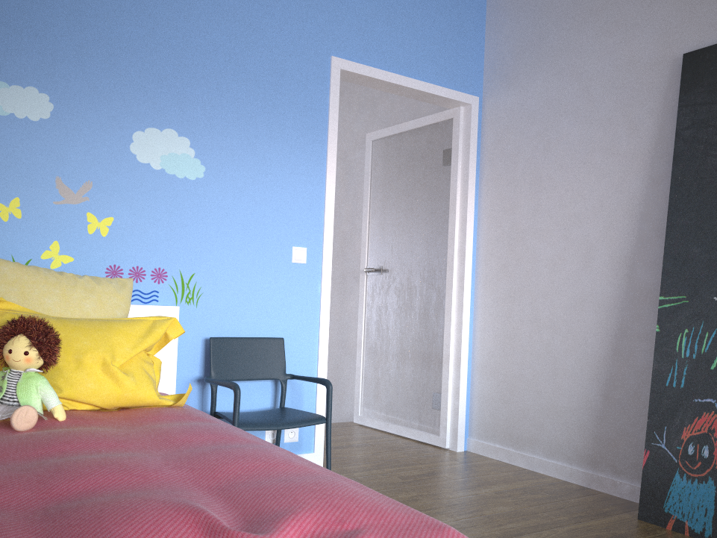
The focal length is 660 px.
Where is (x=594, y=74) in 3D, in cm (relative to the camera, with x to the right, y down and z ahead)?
(119, -97, 338)

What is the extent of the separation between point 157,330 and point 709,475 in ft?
7.09

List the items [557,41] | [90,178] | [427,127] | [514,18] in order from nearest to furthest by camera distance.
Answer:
[90,178], [557,41], [514,18], [427,127]

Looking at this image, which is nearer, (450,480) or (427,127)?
(450,480)

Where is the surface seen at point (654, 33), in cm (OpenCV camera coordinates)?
(137, -108, 312)

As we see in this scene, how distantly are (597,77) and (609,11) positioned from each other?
12.5 inches

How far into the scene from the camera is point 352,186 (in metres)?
5.23

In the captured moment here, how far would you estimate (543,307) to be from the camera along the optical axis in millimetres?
3540

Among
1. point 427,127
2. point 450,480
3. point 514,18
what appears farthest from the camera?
point 427,127

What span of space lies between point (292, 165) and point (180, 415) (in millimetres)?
1591

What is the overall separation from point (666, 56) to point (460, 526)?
2268mm

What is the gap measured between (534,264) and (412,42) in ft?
4.64

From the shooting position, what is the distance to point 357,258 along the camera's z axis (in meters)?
5.10

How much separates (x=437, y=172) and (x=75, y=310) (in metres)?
2.45

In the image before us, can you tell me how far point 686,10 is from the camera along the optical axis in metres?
2.99

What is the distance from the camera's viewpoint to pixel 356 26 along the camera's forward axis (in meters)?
3.56

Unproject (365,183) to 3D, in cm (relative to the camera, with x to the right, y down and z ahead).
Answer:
(5, -61, 475)

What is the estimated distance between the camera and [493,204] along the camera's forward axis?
12.8ft

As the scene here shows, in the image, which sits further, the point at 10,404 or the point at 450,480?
the point at 450,480

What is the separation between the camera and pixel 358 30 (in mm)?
3569

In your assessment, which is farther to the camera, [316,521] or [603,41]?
[603,41]

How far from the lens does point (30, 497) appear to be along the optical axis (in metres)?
1.24

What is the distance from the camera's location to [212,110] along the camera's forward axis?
3.11 metres
